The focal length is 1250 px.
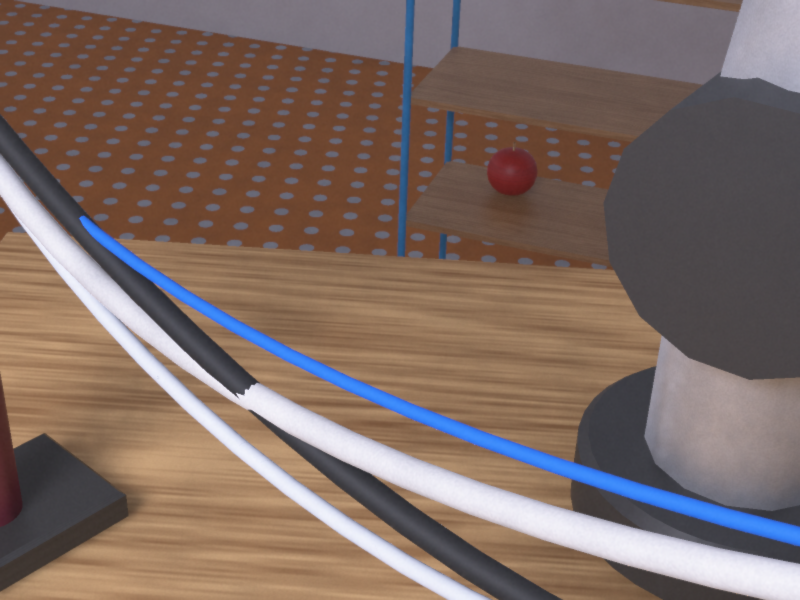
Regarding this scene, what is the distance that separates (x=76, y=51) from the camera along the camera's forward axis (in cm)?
269.6

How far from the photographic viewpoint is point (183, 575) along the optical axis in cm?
47.2

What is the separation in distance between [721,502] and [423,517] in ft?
0.690

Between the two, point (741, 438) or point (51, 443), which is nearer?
point (741, 438)

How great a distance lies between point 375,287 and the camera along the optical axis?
0.654 m

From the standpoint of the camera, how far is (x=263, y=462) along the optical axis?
32.6cm

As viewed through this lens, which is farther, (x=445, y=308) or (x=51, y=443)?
(x=445, y=308)

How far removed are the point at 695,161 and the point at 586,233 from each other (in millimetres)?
1043

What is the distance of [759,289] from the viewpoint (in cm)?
39.8

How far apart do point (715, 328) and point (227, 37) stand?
250.5 cm

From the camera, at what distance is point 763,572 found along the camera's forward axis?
22.0 centimetres

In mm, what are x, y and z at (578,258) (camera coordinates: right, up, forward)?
(198, 46, 1388)

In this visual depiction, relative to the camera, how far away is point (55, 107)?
244.2cm

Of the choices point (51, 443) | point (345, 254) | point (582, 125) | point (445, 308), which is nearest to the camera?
point (51, 443)

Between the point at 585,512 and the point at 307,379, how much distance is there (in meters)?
0.156

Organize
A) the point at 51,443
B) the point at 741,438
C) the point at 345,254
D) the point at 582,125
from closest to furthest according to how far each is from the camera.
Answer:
1. the point at 741,438
2. the point at 51,443
3. the point at 345,254
4. the point at 582,125

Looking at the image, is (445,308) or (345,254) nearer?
(445,308)

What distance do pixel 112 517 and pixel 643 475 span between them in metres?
0.207

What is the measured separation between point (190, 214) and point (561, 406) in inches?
62.46

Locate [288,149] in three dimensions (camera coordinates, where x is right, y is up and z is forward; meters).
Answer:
(-0.206, 0.279, 2.313)

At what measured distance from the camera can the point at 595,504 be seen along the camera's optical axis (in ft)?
1.570

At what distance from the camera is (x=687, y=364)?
451 mm

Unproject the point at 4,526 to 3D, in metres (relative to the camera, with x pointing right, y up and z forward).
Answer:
(-0.149, -0.085, 0.470)
